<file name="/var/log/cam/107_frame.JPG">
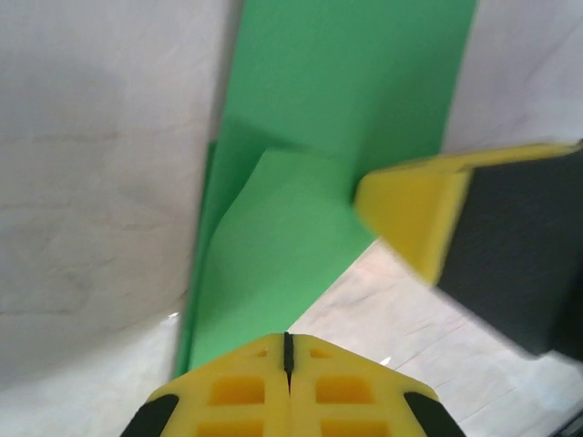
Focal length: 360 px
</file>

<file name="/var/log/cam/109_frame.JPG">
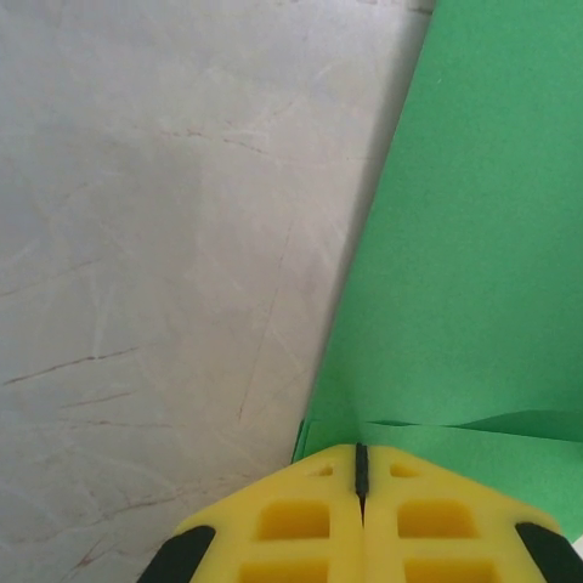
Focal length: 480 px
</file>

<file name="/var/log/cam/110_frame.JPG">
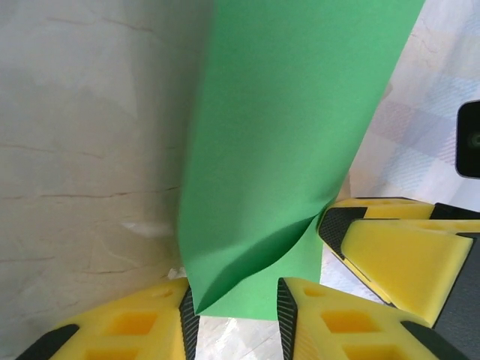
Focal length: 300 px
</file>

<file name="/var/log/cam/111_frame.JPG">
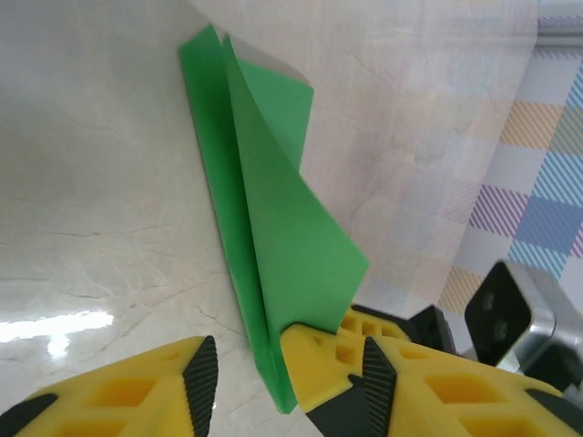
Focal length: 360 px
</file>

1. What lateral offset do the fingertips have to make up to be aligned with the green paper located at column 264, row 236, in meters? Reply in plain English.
0.01m to the left, roughly.
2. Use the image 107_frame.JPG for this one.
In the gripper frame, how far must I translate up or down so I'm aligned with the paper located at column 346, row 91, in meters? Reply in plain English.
Estimate: 0.06m up.
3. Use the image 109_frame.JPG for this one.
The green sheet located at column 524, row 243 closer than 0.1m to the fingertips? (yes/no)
Yes
